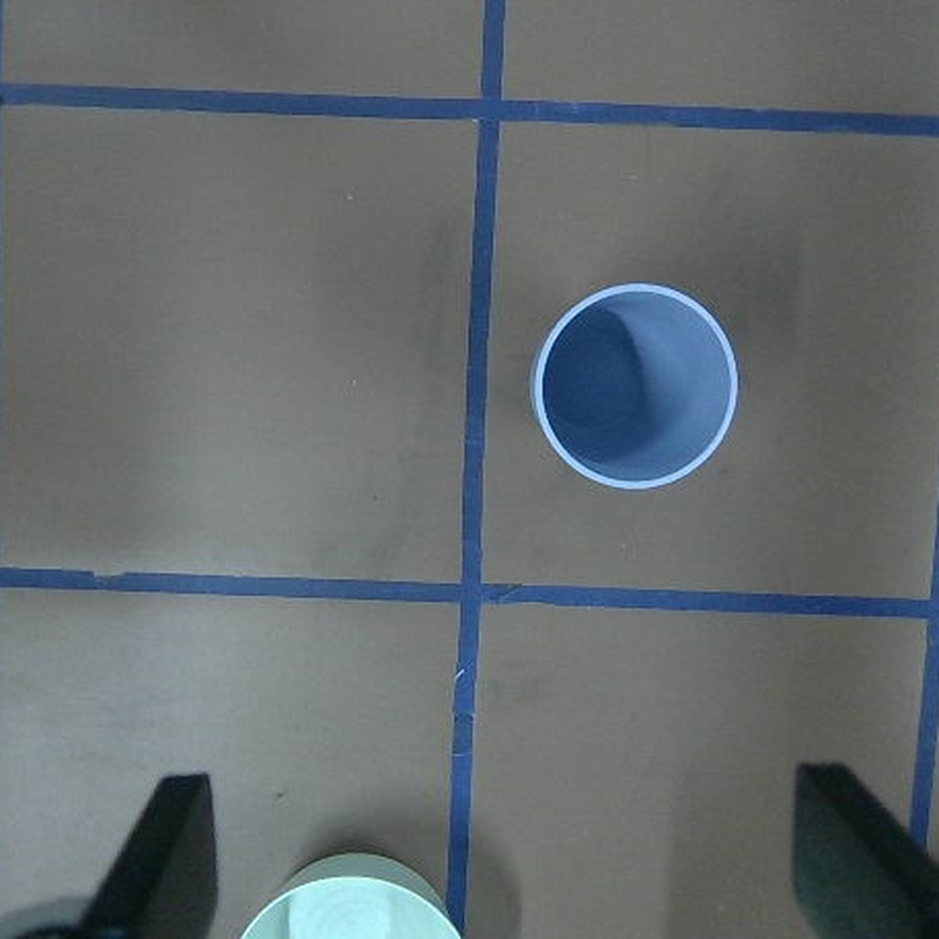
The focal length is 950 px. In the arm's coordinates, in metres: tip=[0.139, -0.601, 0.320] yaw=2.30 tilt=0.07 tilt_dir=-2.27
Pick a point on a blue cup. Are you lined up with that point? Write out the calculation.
Blue cup: at (635, 372)
Spot straight below the gripper: (461, 547)
Error right in the image: about 0.088 m
Error up in the image: about 0.086 m
Image right, in the arm's axes = (cos(yaw), sin(yaw)) = (cos(2.30), sin(2.30)) = (-0.666, 0.746)
Image up, in the arm's axes = (-sin(yaw), cos(yaw)) = (-0.746, -0.666)
Move = error right * image right + error up * image up = 0.088 * (-0.666, 0.746) + 0.086 * (-0.746, -0.666) = (-0.123, 0.008) m
Goal = tip + move = (0.139, -0.601) + (-0.123, 0.008) = (0.016, -0.593) m
Length of the move = sqrt((-0.123)^2 + 0.008^2) = 0.123 m
Lined up (within 0.02 m)? 0.123 >= 0.02, so no
